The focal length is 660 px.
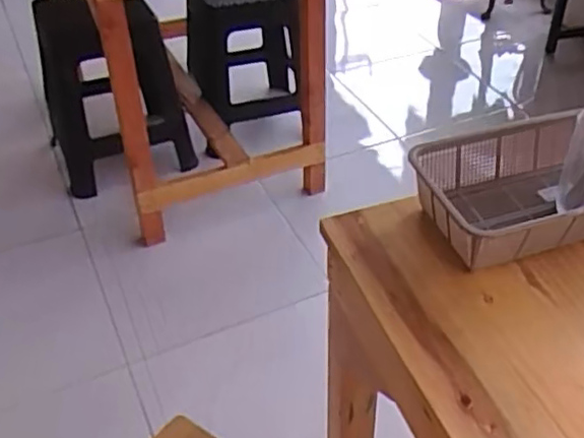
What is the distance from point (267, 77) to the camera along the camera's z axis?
7.208 feet

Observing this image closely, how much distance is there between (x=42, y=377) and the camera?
59.57 inches

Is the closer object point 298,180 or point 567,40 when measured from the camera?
point 298,180

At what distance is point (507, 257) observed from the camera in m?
0.63

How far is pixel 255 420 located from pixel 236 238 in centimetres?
57.9

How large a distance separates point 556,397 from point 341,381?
0.32m

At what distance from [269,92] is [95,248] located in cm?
78.5

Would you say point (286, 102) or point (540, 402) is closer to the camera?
point (540, 402)

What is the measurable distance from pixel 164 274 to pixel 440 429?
1.29m

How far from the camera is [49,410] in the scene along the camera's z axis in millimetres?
1455

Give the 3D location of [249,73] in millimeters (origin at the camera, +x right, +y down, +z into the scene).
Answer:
(-141, -489, 2232)

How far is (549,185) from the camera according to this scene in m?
0.71

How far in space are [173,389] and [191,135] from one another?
2.548 ft

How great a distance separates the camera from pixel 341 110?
9.382ft

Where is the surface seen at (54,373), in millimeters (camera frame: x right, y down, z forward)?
(-505, 330, 1519)

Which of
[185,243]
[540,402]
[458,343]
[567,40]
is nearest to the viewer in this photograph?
[540,402]

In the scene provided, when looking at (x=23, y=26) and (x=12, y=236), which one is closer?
(x=12, y=236)

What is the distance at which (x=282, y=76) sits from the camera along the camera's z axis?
2.17 m

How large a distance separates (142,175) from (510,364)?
1177 mm

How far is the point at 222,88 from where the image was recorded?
209.0 cm

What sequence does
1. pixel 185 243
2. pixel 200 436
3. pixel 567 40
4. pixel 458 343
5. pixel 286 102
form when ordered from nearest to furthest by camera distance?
pixel 458 343
pixel 200 436
pixel 185 243
pixel 286 102
pixel 567 40

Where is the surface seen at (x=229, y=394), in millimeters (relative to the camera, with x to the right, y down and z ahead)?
(-129, 370, 1446)

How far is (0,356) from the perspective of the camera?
1596mm
